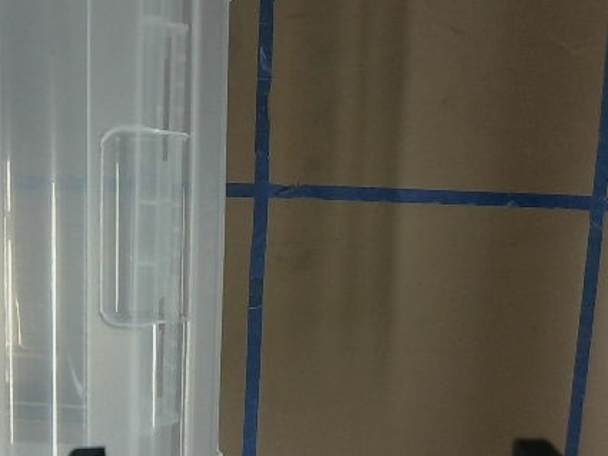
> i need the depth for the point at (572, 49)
around 18.1 in
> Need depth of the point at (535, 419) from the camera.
around 19.5 in
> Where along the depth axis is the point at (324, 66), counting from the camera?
around 17.7 in
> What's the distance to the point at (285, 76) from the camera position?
around 17.7 in
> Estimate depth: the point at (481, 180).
around 18.4 in
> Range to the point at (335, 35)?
around 17.6 in
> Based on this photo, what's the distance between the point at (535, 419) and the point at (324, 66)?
around 11.6 in
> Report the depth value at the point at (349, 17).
around 17.6 in
